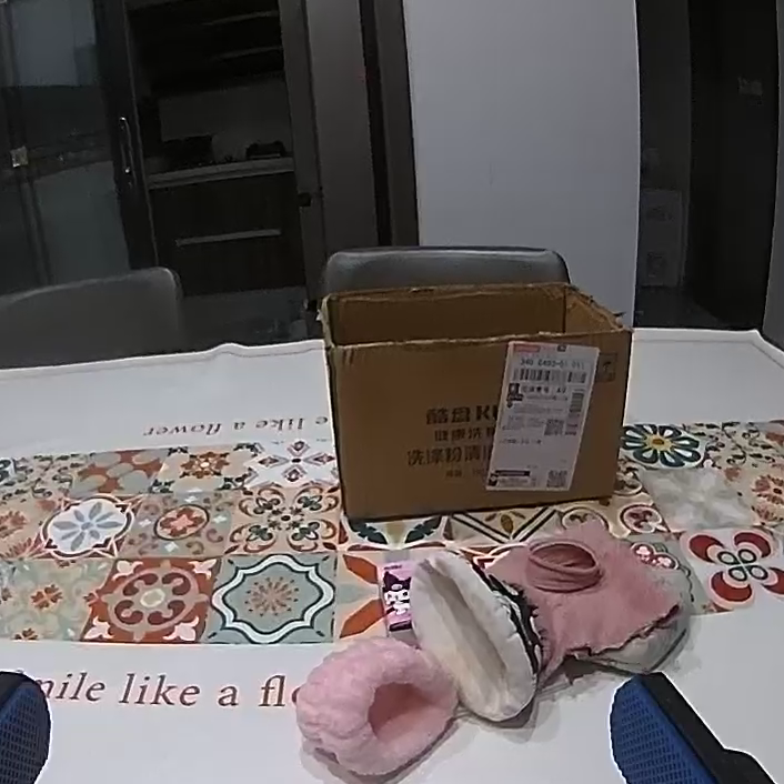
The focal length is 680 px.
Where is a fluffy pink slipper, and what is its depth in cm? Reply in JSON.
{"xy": [378, 703], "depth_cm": 33.9}
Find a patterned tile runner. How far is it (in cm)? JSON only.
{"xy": [168, 543], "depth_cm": 55.8}
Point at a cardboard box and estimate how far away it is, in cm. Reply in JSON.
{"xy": [414, 363], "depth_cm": 48.3}
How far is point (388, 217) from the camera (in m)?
1.635
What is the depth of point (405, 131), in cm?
150.3
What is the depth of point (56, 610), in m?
0.491
